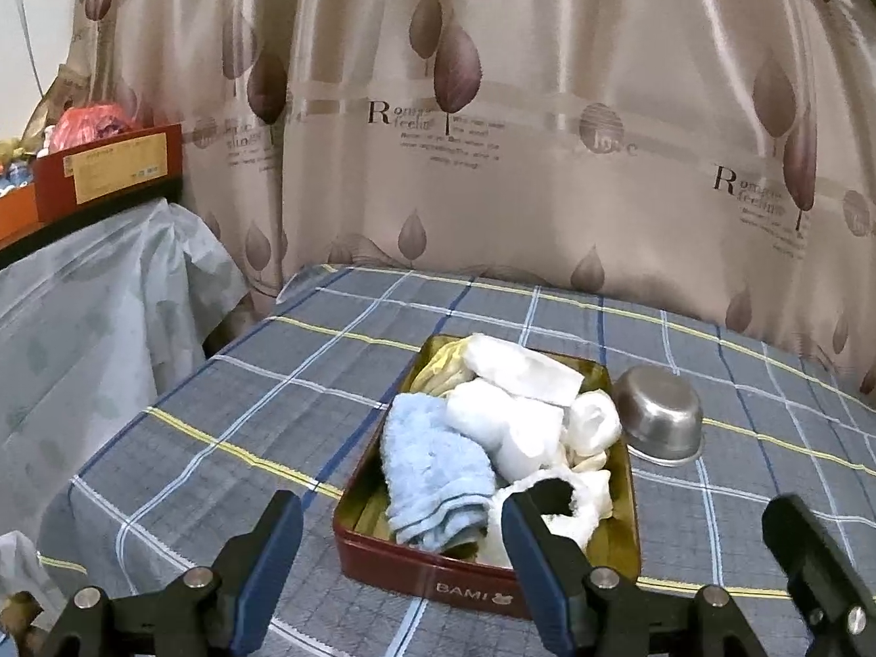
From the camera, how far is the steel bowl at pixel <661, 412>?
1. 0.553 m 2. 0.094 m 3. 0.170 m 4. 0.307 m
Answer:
4. 0.307 m
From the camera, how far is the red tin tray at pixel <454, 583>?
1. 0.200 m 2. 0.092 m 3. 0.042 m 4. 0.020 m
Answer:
1. 0.200 m
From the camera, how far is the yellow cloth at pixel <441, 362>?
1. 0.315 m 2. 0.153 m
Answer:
1. 0.315 m
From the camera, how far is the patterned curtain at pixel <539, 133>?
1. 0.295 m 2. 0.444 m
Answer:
2. 0.444 m
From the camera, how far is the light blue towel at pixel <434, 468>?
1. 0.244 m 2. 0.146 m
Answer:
1. 0.244 m
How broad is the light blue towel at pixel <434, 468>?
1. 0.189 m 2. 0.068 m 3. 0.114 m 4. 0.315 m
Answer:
2. 0.068 m
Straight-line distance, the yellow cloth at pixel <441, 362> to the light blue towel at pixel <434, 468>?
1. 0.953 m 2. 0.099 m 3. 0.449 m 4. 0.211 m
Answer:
2. 0.099 m
